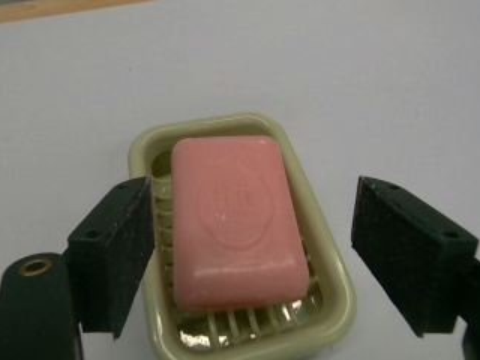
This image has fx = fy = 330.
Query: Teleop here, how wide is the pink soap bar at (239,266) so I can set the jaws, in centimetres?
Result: 5.1cm wide.
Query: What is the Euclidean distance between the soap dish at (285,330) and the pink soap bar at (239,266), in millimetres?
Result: It comes to 32mm.
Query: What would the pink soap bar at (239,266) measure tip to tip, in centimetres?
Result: About 7.6cm.
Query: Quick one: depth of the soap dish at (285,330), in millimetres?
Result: 126mm or so.
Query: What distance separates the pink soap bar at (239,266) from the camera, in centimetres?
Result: Somewhere near 12.3cm.
